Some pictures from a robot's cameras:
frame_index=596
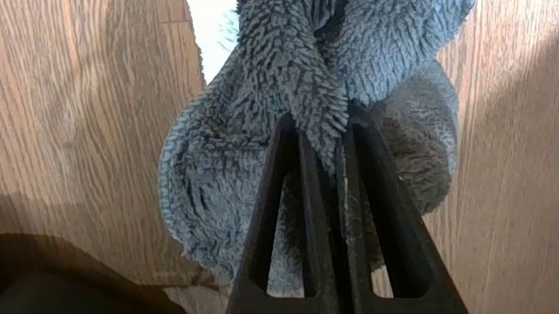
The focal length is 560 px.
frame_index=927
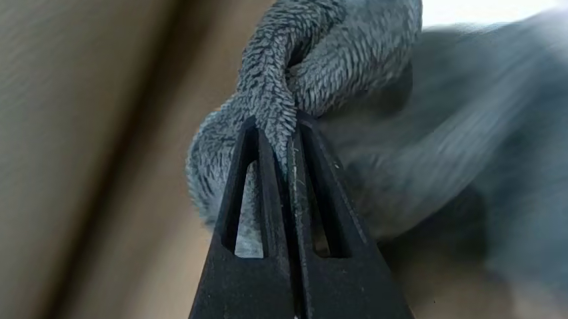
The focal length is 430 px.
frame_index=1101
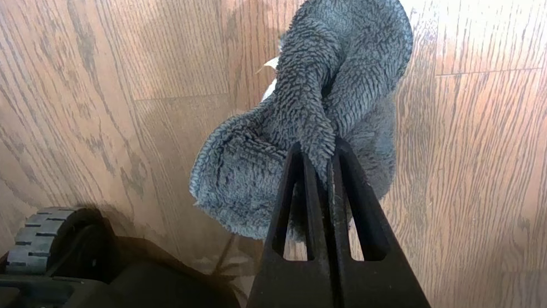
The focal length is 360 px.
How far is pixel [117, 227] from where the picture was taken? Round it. 54 centimetres
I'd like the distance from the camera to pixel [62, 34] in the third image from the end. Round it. 44 centimetres
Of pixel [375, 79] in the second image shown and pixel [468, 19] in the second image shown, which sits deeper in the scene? Pixel [468, 19] in the second image shown
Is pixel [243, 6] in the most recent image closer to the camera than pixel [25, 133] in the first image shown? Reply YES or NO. YES
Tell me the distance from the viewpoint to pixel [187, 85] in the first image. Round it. 46 centimetres
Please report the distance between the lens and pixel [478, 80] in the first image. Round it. 45 centimetres
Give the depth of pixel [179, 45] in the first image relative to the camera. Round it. 44 centimetres
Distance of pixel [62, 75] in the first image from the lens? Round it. 46 centimetres
